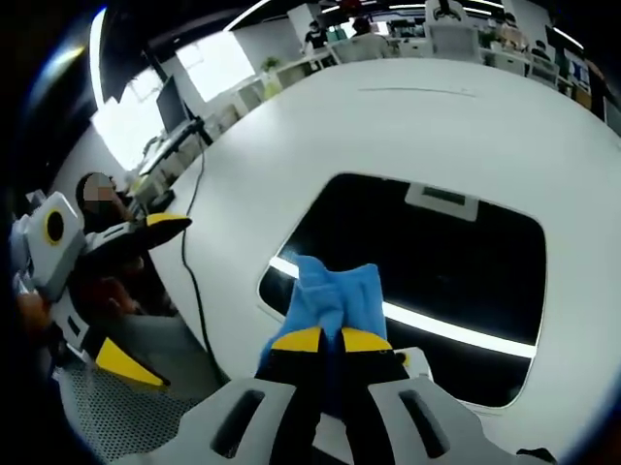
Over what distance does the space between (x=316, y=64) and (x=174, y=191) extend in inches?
164.62

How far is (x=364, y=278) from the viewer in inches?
4.90

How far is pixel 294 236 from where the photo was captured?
0.19 meters

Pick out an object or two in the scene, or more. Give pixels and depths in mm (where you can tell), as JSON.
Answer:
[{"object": "dark rectangular mirror", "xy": [446, 271]}, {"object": "blue cleaning cloth", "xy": [335, 295], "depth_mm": 114}]

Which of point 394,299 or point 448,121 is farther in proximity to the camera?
point 448,121

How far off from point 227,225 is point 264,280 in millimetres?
121

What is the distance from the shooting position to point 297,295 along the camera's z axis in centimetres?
12.9

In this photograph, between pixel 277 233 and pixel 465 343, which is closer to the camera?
pixel 465 343

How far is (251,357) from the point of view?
142 mm

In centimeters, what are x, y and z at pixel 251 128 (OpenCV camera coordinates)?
(-19.2, -30.5, 49.3)

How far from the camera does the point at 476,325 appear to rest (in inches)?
3.73

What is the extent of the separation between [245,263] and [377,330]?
148mm

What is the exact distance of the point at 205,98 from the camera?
10.527ft

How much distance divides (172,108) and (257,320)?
35.67 inches

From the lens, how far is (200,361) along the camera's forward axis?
0.477 ft

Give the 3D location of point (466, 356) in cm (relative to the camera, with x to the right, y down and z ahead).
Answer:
(9.2, 7.5, 8.8)

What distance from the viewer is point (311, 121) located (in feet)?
1.18

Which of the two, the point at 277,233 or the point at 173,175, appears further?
the point at 173,175
